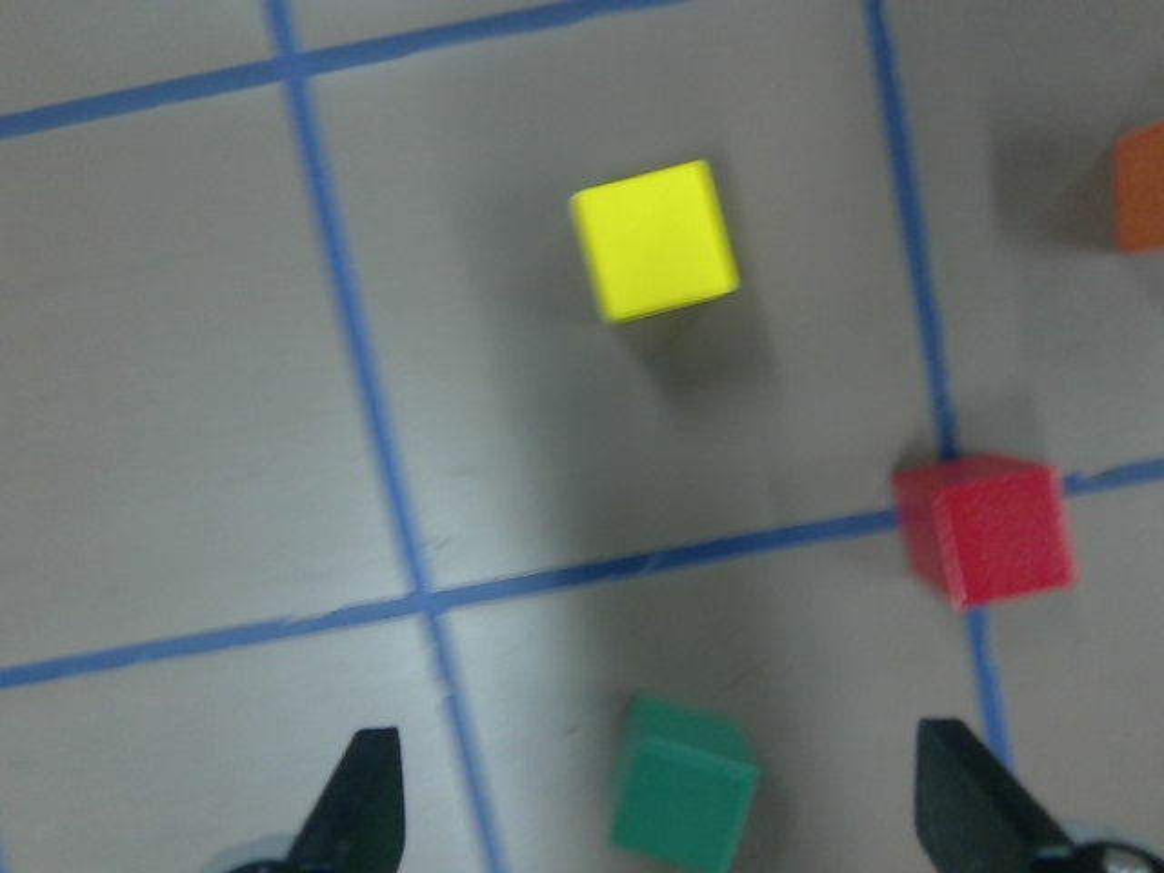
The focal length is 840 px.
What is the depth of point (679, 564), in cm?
40.9
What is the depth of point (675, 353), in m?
0.397
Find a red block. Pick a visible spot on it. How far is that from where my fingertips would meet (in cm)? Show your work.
Where the fingertips would meet: pixel (652, 741), depth: about 16.0 cm
Red block: pixel (984, 519), depth: about 34.2 cm
Forward = object depth - fingertip depth = 34.2 - 16.0 = 18.2 cm
Right of the fingertips: about 14.9 cm
Down from the fingertips: about -2.4 cm
Distance = sqrt(forward^2 + right^2 + down^2) = sqrt(18.2^2 + 14.9^2 + (-2.4)^2) = 23.6 cm
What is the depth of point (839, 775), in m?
0.417
